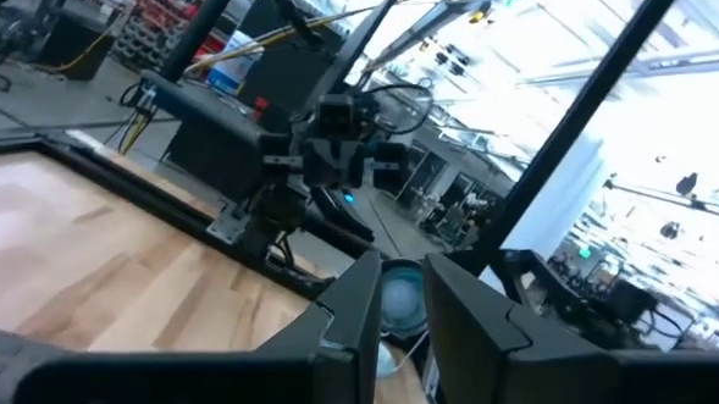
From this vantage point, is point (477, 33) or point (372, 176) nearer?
point (372, 176)

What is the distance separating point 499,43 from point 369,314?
16.251 feet

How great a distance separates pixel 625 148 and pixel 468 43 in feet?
6.595

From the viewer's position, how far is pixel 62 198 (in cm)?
54.6

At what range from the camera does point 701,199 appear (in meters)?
3.770

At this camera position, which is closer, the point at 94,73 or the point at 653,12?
the point at 653,12

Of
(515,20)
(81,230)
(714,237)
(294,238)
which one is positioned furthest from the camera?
(515,20)

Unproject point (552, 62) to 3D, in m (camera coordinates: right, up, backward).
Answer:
(2.163, 1.560, -4.357)

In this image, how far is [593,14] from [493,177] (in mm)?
1934

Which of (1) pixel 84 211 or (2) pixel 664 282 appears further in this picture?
(2) pixel 664 282

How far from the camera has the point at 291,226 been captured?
690mm

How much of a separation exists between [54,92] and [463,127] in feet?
13.170

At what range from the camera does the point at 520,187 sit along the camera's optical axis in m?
0.590

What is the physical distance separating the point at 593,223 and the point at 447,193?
158.0 centimetres

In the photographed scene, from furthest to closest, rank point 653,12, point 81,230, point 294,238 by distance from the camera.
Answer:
point 294,238 → point 653,12 → point 81,230

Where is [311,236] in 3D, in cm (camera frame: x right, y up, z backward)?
(-12.9, -9.3, -107.9)

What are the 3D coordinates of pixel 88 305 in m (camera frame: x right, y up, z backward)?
(-0.277, -0.106, -0.406)

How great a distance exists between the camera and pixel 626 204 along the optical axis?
3.947 m

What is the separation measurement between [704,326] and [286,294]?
4150 millimetres

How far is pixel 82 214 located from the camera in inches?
21.30

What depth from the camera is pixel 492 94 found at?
455.8 centimetres

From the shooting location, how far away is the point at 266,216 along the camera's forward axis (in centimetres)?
68.5

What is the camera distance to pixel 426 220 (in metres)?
4.768
